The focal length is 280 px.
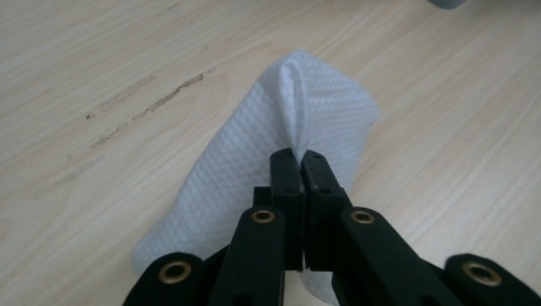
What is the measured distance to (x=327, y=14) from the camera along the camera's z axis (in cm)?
23.9

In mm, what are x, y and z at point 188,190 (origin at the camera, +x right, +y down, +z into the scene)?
(-48, 22, 160)

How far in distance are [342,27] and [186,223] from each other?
7.77 inches

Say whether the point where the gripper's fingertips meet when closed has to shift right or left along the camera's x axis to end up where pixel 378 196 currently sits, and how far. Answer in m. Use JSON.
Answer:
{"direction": "right", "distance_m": 0.058}

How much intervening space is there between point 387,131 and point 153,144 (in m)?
0.161

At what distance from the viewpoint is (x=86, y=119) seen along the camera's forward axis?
19.6cm

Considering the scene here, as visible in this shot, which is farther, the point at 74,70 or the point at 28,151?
the point at 74,70

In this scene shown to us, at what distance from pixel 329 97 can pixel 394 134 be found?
0.069m

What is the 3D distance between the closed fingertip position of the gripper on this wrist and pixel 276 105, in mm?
37

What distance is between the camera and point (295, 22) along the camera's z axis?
0.235 m

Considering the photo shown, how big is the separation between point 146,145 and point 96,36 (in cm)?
11.8

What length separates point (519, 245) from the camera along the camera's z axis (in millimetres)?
161

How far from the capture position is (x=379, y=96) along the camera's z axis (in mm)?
204

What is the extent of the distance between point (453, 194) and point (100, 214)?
0.724 ft

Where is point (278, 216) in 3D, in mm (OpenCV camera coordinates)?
(2, 16, 71)

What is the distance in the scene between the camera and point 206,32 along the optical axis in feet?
0.755

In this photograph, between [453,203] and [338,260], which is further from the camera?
[453,203]

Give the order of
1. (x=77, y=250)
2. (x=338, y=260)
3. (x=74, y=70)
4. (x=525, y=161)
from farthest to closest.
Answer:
(x=74, y=70) → (x=525, y=161) → (x=77, y=250) → (x=338, y=260)

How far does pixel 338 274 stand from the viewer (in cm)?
7.4

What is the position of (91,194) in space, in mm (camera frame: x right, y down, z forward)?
(-113, 26, 174)

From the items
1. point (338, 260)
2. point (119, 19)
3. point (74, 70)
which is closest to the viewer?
point (338, 260)

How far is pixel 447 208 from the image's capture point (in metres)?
0.170

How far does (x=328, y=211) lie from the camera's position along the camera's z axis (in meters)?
0.078

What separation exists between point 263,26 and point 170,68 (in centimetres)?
8.5

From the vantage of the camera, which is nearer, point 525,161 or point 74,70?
point 525,161

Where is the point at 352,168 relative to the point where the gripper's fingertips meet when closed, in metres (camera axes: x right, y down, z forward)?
(0.043, 0.003, 0.063)

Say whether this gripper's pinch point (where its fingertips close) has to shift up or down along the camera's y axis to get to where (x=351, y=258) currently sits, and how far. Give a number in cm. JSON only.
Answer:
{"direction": "down", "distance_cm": 1.7}
